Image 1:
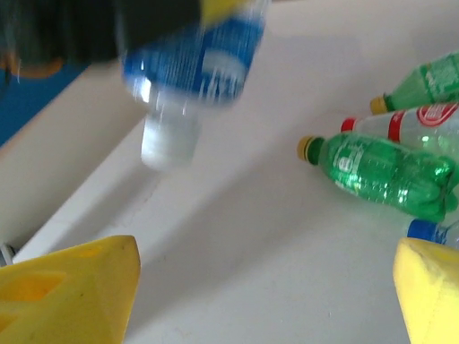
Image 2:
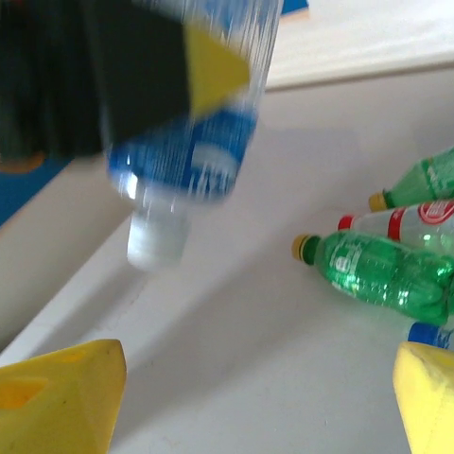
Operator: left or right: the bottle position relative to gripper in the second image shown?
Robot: right
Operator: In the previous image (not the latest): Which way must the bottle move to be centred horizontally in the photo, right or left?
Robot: left
